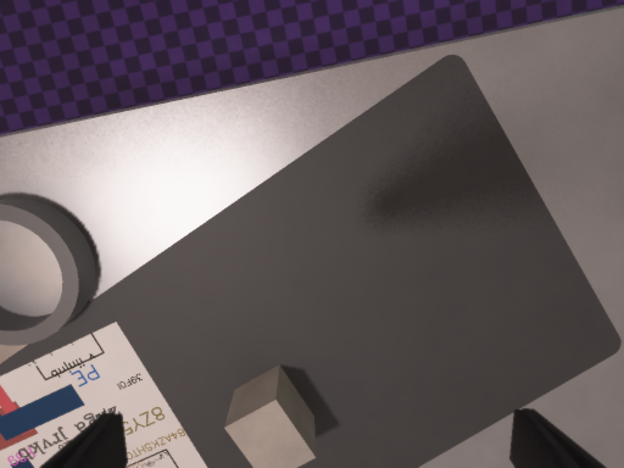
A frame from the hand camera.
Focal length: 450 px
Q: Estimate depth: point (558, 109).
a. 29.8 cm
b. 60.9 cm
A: a.
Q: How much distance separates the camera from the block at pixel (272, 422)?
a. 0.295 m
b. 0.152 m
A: a.
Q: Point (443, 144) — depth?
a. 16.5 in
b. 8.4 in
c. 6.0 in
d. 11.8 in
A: d.
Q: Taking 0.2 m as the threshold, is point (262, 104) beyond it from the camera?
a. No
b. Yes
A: b.
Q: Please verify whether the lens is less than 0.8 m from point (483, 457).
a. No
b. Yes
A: b.
